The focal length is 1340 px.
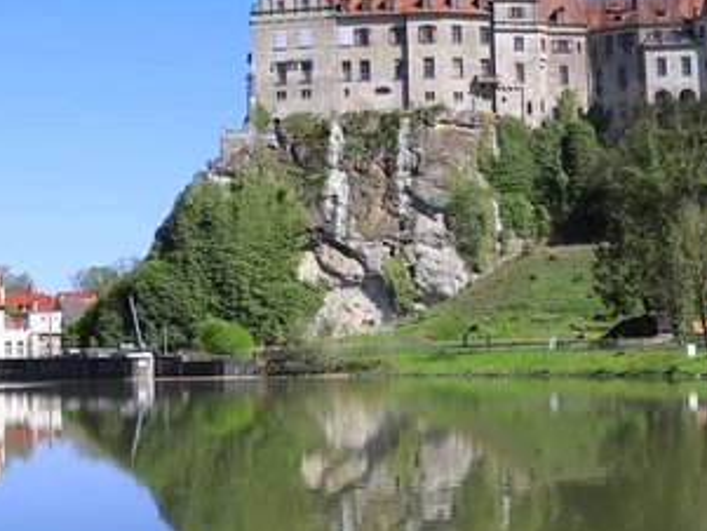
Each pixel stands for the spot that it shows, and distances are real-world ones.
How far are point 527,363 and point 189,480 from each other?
126ft

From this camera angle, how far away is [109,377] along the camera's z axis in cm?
7773

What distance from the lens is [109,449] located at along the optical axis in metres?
34.4

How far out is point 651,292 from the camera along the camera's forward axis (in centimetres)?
6321

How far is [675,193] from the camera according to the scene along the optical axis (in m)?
62.9

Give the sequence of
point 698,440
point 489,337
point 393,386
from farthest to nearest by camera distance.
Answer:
point 489,337 > point 393,386 > point 698,440

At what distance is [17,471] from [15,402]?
28.1 metres

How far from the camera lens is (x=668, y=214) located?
204 ft

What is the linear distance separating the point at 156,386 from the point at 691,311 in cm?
2787

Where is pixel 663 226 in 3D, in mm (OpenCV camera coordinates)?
(14517, -1815, 62345)

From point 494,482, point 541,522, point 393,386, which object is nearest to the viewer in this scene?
point 541,522

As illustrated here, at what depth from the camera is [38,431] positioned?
41.9 metres

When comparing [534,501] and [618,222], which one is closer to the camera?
[534,501]

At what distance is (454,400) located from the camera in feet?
158

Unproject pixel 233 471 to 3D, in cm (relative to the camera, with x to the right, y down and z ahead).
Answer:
(-249, 427, 2795)

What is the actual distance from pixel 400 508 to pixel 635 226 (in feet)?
144

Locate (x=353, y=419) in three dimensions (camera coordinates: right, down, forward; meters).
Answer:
(0.01, 4.70, 41.04)

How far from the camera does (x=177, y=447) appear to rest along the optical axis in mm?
34011

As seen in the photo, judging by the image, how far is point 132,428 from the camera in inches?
1623

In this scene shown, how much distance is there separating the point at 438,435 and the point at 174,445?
679 centimetres

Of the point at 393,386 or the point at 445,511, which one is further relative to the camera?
the point at 393,386

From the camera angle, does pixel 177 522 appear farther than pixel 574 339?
No

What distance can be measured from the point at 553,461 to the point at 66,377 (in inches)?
2240
